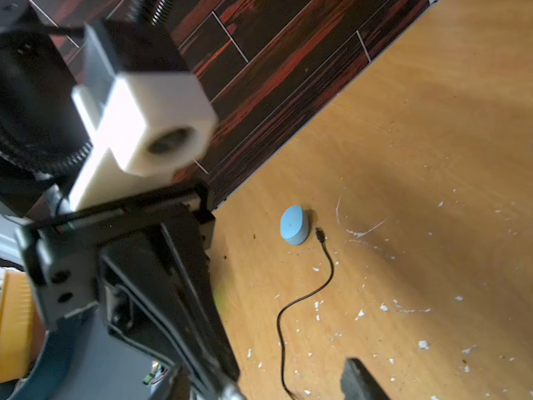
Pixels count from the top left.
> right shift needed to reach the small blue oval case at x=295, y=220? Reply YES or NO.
YES
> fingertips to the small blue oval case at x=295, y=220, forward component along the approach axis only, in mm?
332 millimetres
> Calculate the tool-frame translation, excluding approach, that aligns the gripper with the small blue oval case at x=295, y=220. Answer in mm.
right: 53 millimetres / down: 131 millimetres
